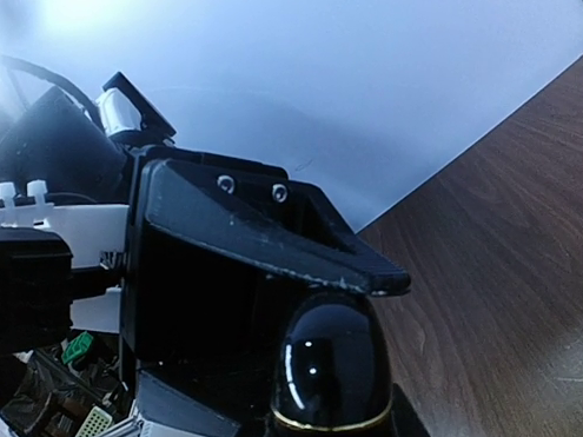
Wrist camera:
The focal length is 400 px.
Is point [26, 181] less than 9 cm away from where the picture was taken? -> nope
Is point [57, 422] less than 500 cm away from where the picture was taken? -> yep
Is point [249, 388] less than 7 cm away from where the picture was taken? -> nope
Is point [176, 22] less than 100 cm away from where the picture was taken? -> yep
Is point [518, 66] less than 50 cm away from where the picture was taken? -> nope
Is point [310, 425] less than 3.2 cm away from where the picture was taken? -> nope
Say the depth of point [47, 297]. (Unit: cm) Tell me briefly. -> About 10.5 cm.
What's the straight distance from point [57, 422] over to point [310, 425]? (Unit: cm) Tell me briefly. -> I get 267.9 cm.
